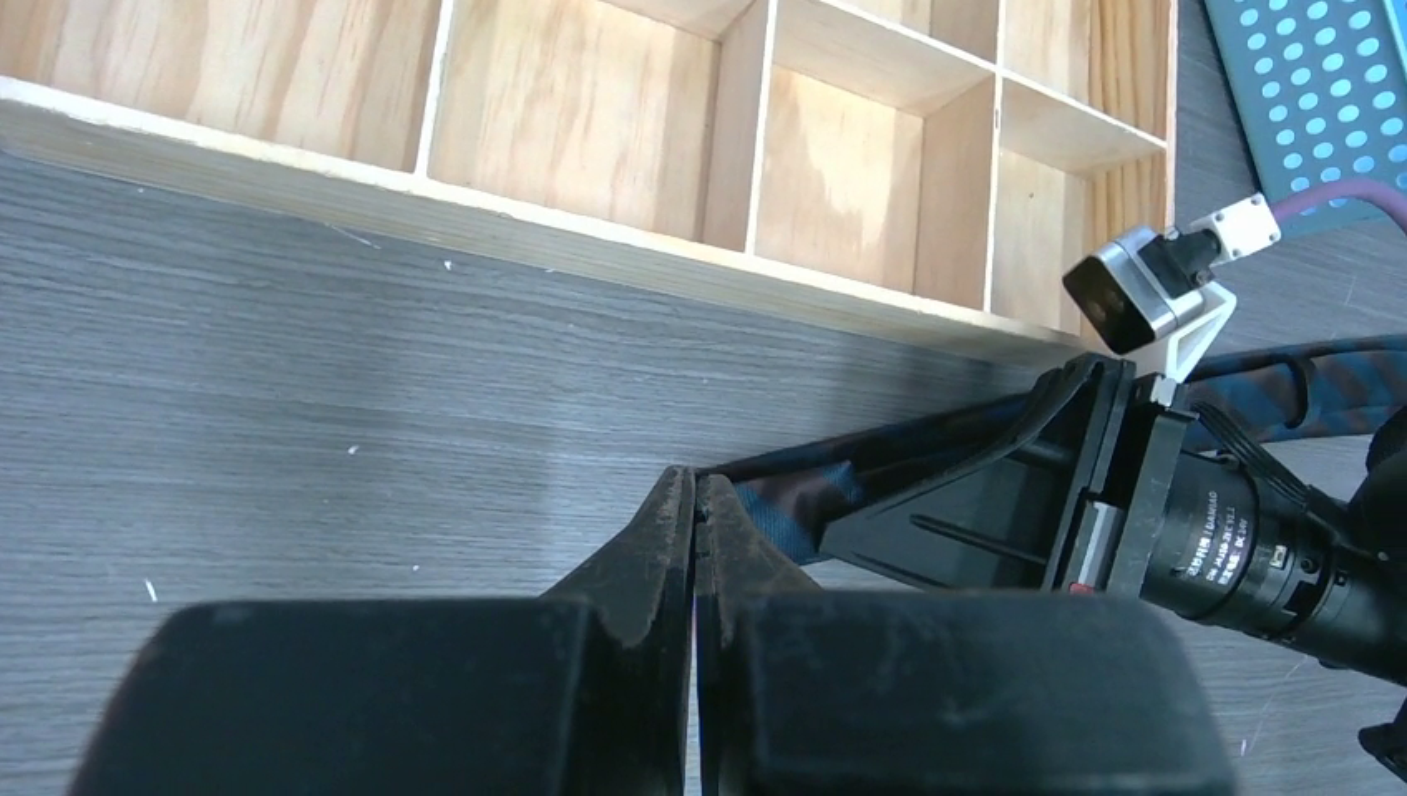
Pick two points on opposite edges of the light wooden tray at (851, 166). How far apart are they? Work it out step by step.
Real size ~ 41.9 cm
Edge pixels: (146, 182), (1170, 182)
Apparent size = 1170 - 146 = 1024 px
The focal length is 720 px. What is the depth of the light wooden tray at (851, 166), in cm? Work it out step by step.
Depth = focal length * real size / apparent size = 720 * 41.9 / 1024 = 29.5 cm
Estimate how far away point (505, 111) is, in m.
0.266
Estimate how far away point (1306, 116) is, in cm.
40.9
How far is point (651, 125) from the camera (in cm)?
28.9
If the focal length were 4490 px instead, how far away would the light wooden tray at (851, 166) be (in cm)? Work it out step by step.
Depth = focal length * real size / apparent size = 4490 * 41.9 / 1024 = 183.7 cm
